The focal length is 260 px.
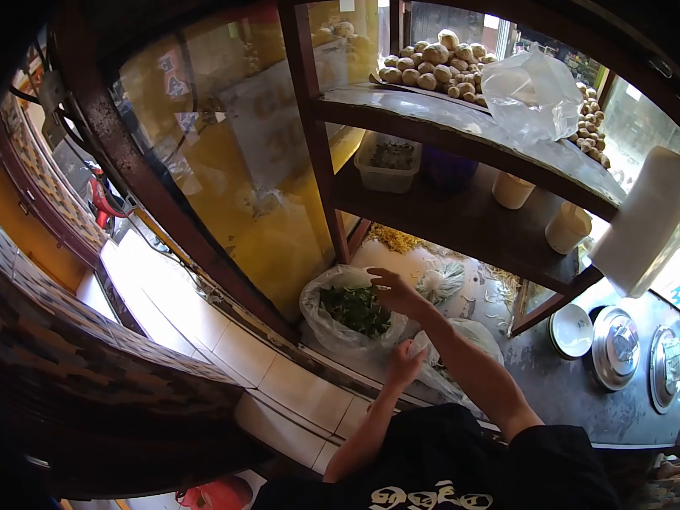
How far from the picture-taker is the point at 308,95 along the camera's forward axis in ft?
1.051

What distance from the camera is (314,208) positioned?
0.603 metres

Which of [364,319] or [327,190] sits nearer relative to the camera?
[327,190]

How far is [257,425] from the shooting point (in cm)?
107.5

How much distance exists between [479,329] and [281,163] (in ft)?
1.644

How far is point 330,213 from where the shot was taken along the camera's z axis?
557mm

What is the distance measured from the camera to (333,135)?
0.547 meters

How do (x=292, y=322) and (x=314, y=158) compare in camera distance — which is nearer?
(x=314, y=158)

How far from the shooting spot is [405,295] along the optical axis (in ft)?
1.447

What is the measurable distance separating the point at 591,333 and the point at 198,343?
191.4 centimetres

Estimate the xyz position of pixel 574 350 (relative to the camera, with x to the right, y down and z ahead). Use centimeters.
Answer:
(60.6, 25.5, 44.4)

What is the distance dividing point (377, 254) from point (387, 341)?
0.990 ft

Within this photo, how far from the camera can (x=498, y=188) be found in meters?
0.423

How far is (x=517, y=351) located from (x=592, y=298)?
40.0 cm

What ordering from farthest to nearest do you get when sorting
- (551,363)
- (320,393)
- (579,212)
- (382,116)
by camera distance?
1. (320,393)
2. (551,363)
3. (579,212)
4. (382,116)

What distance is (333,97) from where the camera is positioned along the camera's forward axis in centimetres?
32.4

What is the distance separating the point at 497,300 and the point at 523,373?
227mm

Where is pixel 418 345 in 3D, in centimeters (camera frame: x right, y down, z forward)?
(14.6, 17.2, 46.1)

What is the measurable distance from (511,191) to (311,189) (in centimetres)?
40.1

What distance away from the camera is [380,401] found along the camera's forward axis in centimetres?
41.2

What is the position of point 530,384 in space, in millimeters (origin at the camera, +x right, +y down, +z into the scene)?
(488, 345, 489)

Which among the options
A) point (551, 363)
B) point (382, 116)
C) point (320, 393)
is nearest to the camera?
point (382, 116)

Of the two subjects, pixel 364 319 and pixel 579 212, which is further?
pixel 364 319
